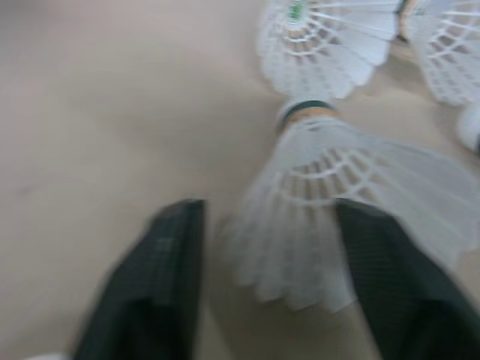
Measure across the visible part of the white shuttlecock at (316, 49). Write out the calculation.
Actual size ≈ 6.9 cm
Edges: (258, 49), (388, 49)
Apparent size = 388 − 258 = 130 px
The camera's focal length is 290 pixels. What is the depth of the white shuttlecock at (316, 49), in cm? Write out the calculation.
Distance = focal length × actual size ÷ apparent size = 290 × 6.9 ÷ 130 = 15.4 cm
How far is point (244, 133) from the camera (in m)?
0.13
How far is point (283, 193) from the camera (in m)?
0.11
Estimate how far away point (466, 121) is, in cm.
12.9
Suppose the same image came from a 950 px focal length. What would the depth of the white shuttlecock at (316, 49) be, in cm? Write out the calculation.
Distance = focal length × actual size ÷ apparent size = 950 × 6.9 ÷ 130 = 50.4 cm
